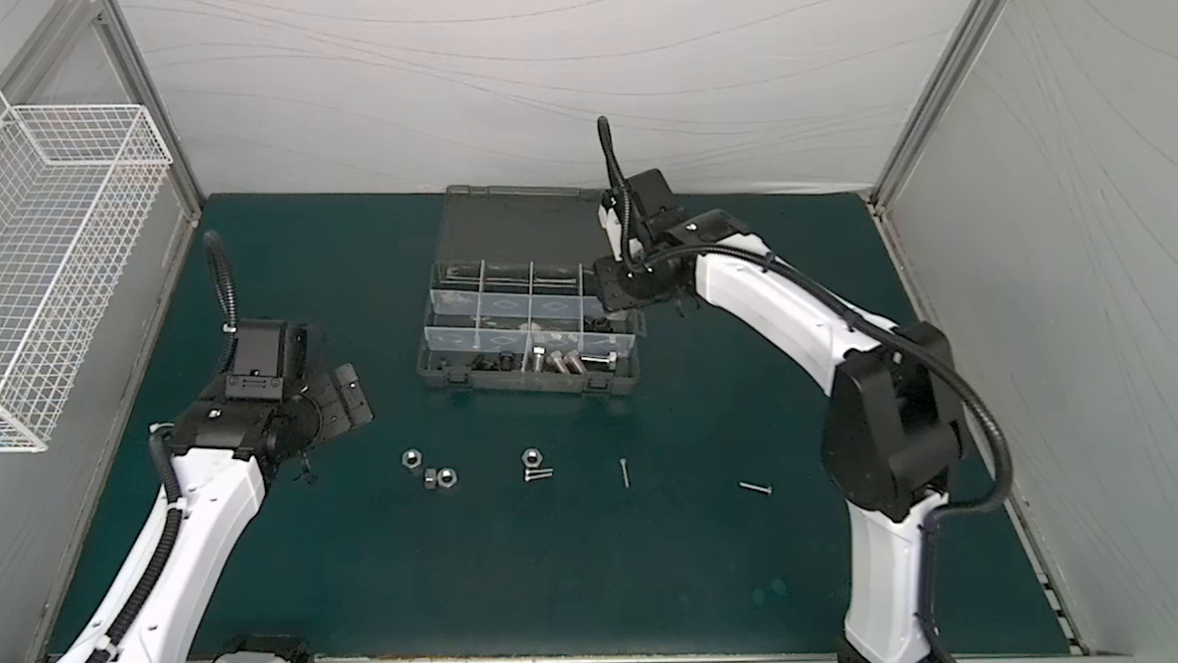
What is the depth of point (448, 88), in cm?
111.0
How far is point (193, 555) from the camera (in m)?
0.478
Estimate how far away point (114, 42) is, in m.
1.012
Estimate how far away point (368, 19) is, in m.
1.012
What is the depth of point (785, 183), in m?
1.225
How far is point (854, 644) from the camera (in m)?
0.668
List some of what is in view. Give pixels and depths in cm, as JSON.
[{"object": "white wire basket", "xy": [44, 193], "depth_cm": 80.5}, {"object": "grey compartment organizer box", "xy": [505, 308], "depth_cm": 106.1}]
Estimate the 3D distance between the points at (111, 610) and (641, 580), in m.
0.580
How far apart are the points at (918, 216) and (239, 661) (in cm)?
117.4
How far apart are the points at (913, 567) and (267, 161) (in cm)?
105.6
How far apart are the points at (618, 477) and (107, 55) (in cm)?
91.1
